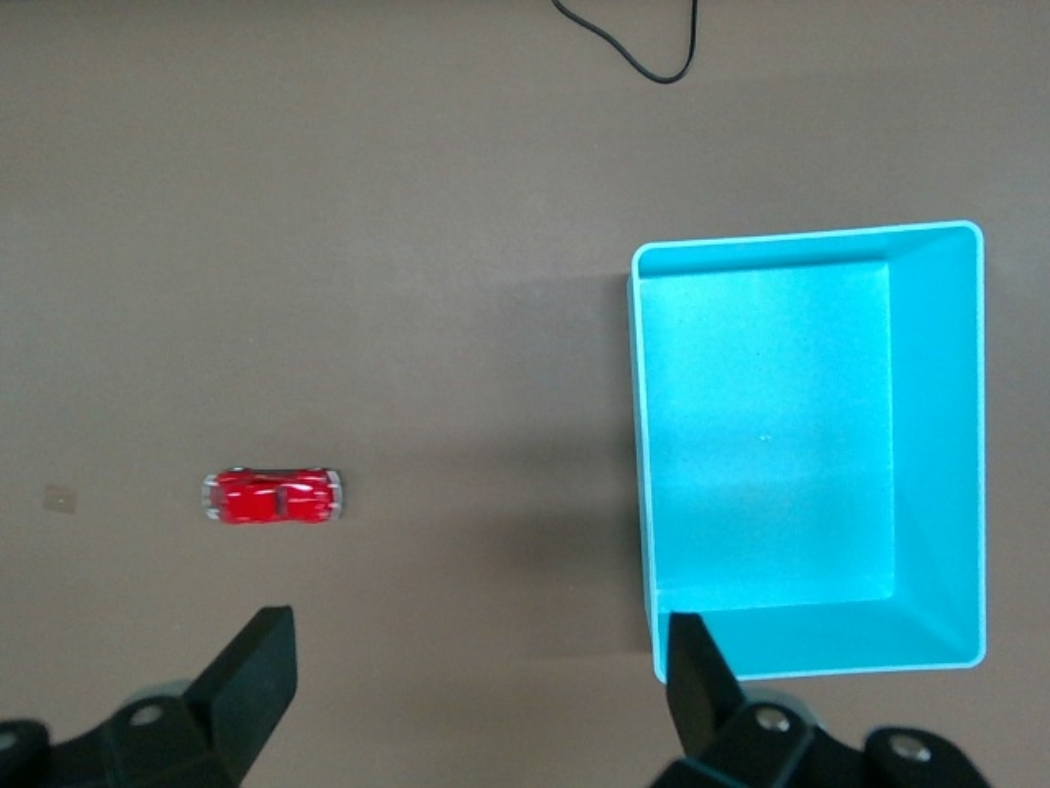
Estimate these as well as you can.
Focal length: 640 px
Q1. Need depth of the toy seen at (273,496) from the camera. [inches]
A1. 21.0

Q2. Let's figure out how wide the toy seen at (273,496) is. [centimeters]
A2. 4.3

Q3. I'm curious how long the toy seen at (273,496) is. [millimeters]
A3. 124

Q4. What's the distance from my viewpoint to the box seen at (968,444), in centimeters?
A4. 44.9

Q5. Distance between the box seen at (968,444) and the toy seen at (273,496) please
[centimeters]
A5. 53.9

